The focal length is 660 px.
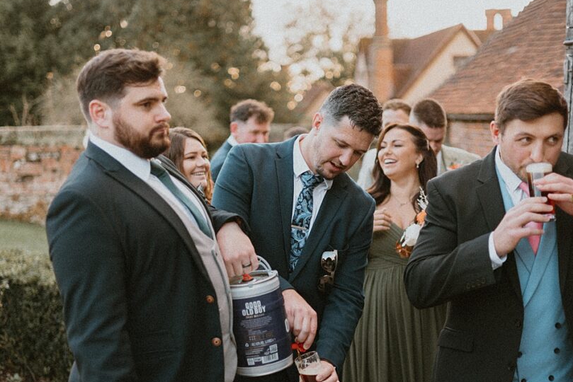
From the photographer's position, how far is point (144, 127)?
2168mm

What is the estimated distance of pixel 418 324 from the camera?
4375 millimetres

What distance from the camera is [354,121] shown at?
2.85m

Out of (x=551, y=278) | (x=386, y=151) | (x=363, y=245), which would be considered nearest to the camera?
(x=551, y=278)

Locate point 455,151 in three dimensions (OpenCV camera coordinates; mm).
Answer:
(1691, -401, 6627)

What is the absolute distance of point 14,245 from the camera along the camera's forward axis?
9331mm

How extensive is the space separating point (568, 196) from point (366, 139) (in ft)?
2.97

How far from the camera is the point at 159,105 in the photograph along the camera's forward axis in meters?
2.22

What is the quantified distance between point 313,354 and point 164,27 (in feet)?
102

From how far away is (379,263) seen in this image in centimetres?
463

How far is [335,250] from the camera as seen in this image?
2.99 meters

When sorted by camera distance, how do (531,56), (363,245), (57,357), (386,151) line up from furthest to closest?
(531,56)
(57,357)
(386,151)
(363,245)

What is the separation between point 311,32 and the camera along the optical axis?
51.9 meters

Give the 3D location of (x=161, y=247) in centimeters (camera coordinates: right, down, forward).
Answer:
(-40, 18, 211)

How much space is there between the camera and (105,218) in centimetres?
200

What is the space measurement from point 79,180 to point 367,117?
132cm

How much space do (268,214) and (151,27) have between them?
3077 cm

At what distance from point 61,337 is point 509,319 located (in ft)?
14.6

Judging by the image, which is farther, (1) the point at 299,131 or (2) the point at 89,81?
(1) the point at 299,131

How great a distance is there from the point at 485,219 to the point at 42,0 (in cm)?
3146

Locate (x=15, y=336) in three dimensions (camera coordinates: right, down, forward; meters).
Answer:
(-2.41, 1.30, 5.88)

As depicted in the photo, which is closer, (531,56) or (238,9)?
(531,56)

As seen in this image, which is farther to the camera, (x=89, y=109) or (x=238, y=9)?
(x=238, y=9)
